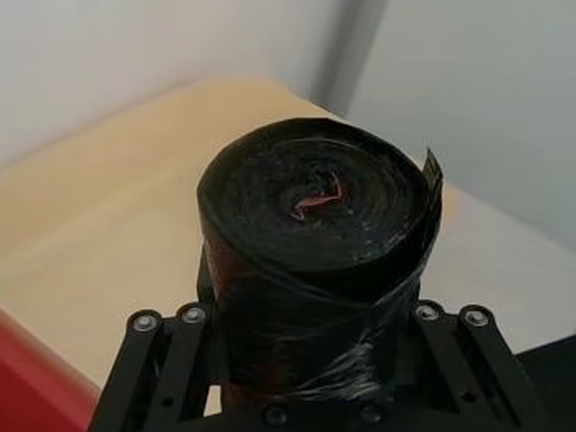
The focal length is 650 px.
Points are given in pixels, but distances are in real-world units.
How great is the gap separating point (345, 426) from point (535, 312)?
0.679 m

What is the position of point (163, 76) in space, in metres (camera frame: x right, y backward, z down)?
(-0.116, -0.604, -0.129)

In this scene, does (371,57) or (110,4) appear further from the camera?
(371,57)

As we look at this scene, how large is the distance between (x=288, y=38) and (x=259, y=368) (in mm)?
736

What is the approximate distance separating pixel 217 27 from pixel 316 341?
1.825 feet

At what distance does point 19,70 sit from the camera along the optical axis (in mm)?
431

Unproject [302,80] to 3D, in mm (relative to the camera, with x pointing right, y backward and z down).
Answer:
(21, -973, -203)

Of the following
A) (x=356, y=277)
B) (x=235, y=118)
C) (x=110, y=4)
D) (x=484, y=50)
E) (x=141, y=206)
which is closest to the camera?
(x=356, y=277)

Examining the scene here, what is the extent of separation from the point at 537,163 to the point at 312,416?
3.151ft

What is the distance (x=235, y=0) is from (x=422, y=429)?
0.598 metres

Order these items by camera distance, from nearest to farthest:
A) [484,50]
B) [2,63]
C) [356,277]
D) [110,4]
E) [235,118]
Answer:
[356,277] → [2,63] → [110,4] → [235,118] → [484,50]

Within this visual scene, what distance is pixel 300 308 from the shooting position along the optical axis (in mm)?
141

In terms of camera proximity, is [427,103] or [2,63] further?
[427,103]

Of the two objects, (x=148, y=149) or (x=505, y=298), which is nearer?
(x=148, y=149)

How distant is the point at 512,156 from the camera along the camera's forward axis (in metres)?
1.011

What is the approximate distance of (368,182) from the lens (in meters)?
0.148

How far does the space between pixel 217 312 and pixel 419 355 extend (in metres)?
0.049

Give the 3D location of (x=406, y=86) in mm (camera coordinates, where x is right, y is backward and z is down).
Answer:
(187, -1030, -205)

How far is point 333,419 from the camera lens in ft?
0.402

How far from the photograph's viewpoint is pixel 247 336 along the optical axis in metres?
0.150

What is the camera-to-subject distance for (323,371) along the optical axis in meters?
0.149

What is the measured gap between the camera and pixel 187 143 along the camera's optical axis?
65.9cm

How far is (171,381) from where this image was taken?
14.4cm
